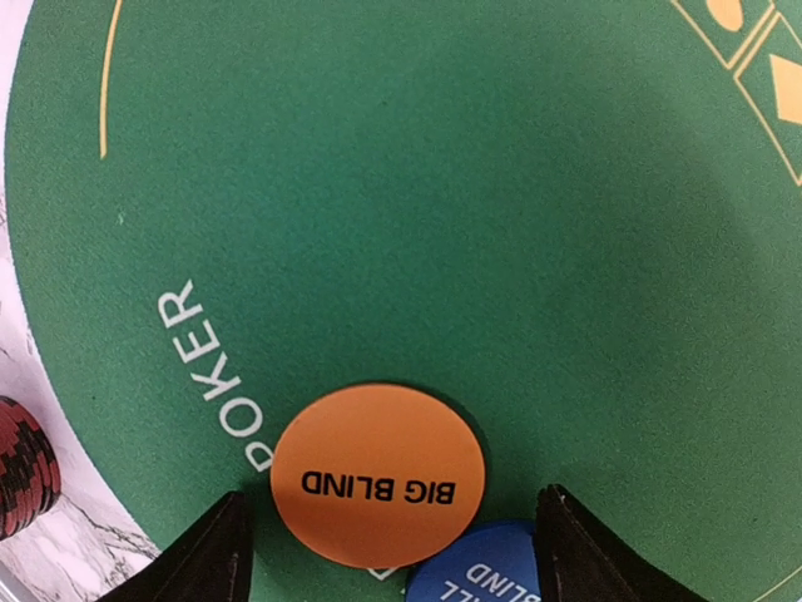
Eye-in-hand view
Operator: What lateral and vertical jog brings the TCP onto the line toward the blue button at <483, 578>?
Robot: Shift it 2.3 centimeters right and 2.1 centimeters down.
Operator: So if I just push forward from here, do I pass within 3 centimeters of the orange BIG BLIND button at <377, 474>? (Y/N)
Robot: Y
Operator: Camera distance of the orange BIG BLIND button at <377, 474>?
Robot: Approximately 9.0 centimeters.
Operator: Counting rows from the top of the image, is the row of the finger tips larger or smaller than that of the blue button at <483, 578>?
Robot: The row number is smaller for the finger tips.
